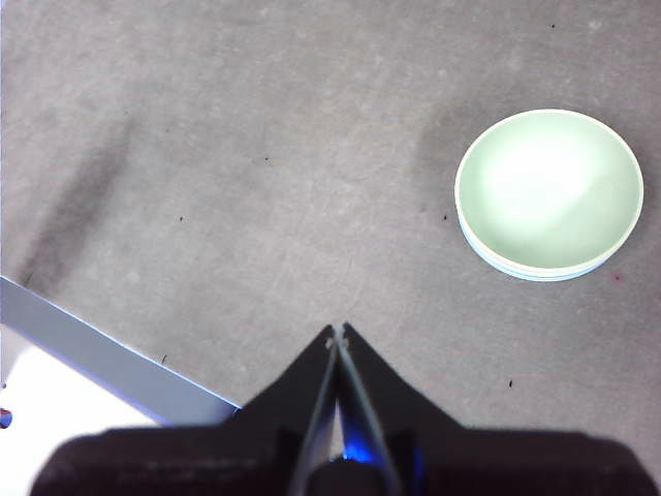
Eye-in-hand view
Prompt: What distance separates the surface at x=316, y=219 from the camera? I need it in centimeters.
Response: 49.8 centimeters

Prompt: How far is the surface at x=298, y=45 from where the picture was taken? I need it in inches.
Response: 22.3 inches

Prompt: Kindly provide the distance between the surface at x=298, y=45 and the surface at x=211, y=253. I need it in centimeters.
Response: 27.3 centimeters

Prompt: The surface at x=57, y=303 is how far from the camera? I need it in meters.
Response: 0.546 meters

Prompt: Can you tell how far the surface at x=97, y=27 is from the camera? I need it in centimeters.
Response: 66.0 centimeters

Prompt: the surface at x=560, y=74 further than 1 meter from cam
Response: nope

